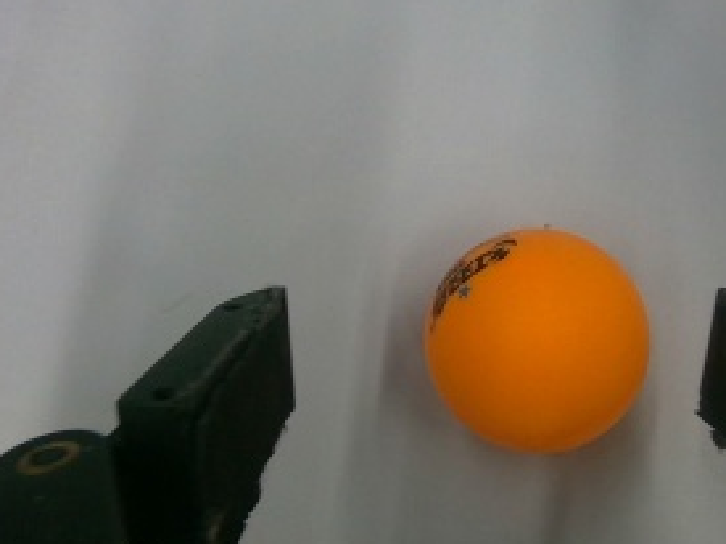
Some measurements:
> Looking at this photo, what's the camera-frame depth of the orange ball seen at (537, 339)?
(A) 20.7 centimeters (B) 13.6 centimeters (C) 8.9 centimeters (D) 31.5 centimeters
C
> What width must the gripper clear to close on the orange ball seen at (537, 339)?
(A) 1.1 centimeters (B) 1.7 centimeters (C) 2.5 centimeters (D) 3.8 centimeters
D
